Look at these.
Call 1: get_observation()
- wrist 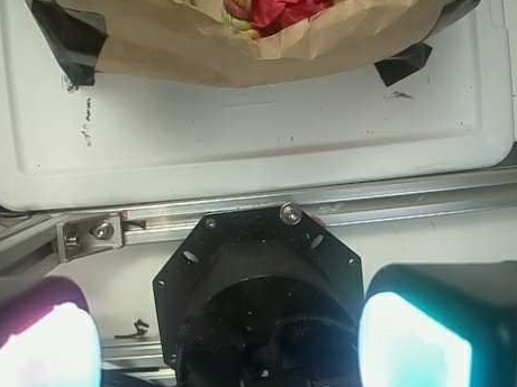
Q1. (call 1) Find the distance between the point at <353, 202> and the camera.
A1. 29.5 cm

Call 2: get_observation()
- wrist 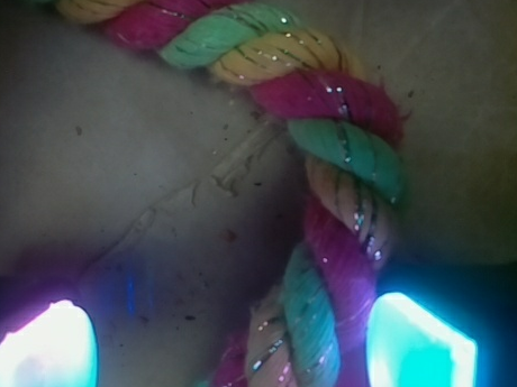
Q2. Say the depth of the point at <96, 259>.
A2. 9.1 cm

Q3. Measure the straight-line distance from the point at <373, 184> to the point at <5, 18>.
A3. 9.8 cm

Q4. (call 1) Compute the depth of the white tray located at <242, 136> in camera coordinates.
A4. 28.3 cm

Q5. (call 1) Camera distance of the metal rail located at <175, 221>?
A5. 28.2 cm

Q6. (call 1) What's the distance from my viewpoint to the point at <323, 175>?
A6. 28.9 cm

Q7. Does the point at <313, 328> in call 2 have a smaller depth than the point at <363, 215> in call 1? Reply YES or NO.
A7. YES

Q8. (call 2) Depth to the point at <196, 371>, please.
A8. 9.7 cm

